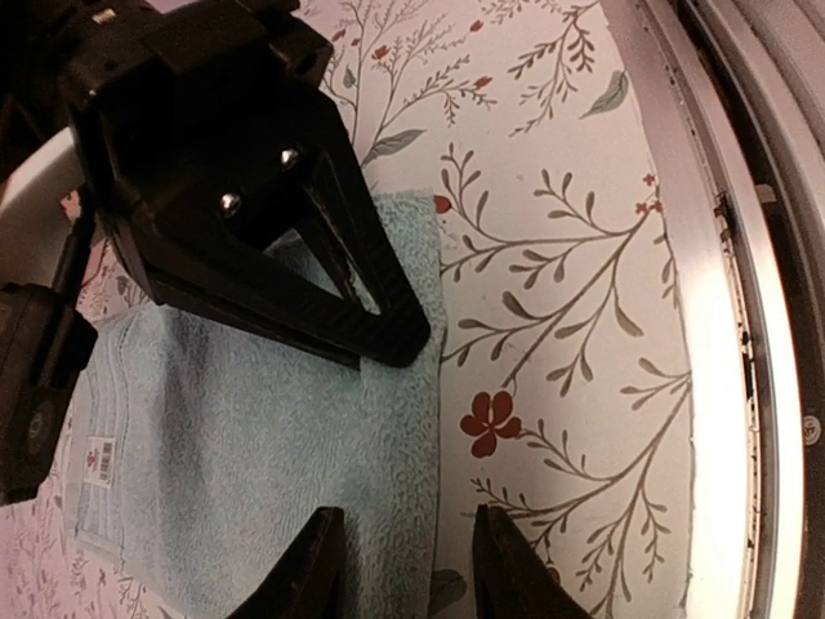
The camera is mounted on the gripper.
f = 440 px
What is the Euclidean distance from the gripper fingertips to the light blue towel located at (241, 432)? 9.3 cm
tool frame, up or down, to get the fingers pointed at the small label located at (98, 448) down
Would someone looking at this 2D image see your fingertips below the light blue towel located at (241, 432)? yes
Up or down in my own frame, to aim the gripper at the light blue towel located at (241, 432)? down
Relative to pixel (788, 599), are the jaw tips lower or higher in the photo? higher
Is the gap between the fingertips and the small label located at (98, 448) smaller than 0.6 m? yes
